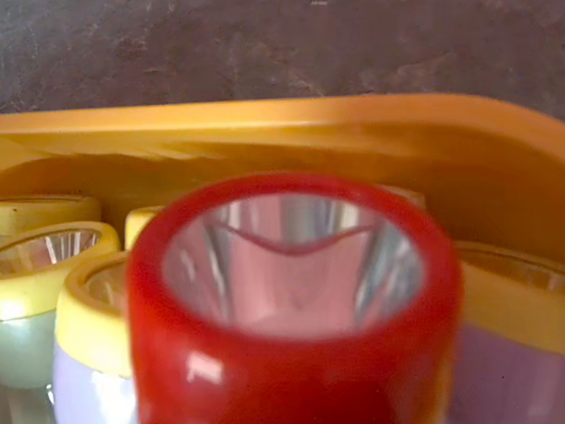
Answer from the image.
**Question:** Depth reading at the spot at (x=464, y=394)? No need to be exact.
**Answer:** Close to 4 inches.

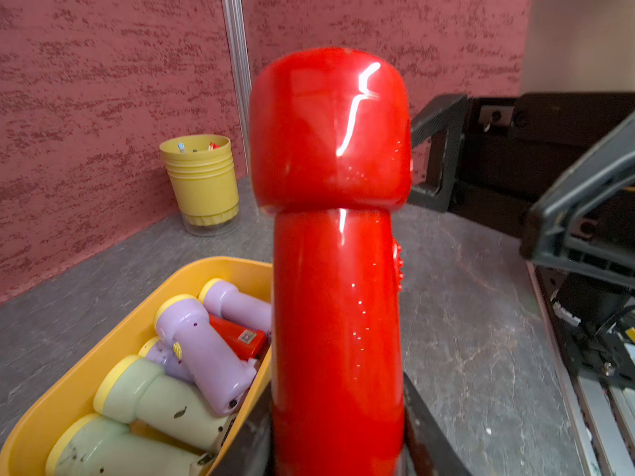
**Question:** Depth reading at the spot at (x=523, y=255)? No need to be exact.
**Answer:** Close to 3 inches.

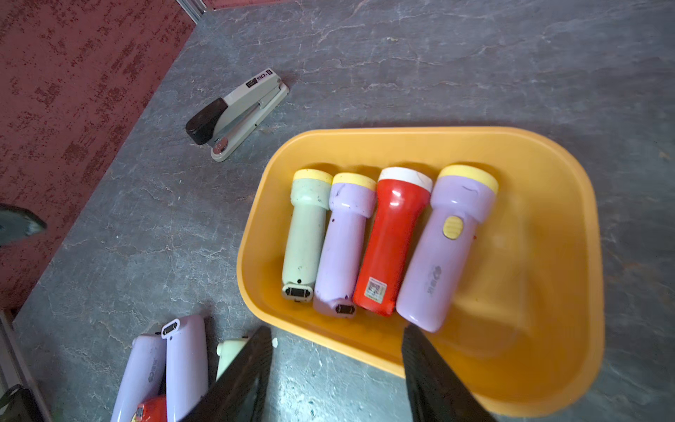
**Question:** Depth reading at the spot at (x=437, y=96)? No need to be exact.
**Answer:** Close to 11 inches.

